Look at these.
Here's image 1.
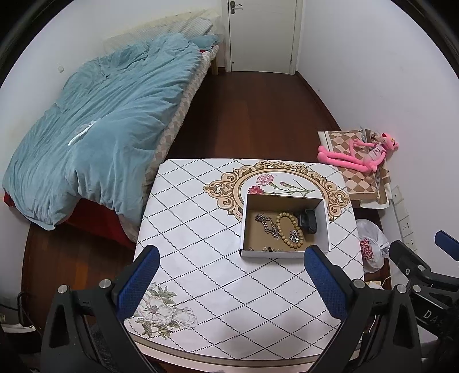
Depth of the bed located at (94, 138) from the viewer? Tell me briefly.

Its depth is about 13.8 inches.

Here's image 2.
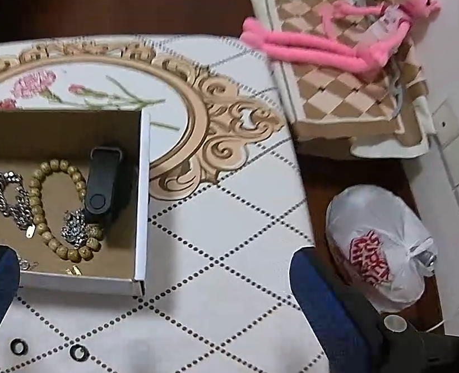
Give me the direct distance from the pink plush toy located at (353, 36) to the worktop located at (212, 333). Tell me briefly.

I'd say 31.5 inches.

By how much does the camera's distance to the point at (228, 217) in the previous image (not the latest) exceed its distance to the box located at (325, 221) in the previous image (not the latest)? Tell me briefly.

by 3.4 inches

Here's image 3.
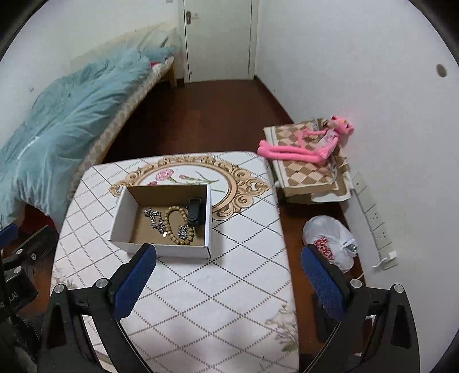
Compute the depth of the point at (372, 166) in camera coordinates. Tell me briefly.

Somewhere near 21.2 inches.

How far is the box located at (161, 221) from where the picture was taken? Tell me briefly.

It's 13.7 inches away.

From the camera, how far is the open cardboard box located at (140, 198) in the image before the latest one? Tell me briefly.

About 7.9 inches from the camera.

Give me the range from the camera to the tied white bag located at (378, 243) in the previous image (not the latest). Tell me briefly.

Approximately 24.1 inches.

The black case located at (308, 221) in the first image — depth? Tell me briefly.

13.8 inches or so.

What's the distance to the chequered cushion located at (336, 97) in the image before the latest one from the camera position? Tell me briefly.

Approximately 27.1 inches.

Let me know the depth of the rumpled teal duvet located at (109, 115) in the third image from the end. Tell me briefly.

Roughly 16.1 inches from the viewpoint.

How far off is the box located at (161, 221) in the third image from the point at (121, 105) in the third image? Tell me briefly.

~28.7 inches

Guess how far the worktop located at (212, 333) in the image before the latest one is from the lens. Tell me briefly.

Around 9.5 inches.

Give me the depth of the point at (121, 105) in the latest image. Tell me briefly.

Roughly 27.3 inches from the viewpoint.

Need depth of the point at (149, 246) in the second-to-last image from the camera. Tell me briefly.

10.3 inches or so.

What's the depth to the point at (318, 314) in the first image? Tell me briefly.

That's 11.1 inches.

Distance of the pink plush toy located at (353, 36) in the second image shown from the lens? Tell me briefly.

It's roughly 30.9 inches from the lens.

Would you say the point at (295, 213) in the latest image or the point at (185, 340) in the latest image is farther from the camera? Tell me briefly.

I'd go with the point at (295, 213) in the latest image.

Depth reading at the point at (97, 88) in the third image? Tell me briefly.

Looks like 23.6 inches.

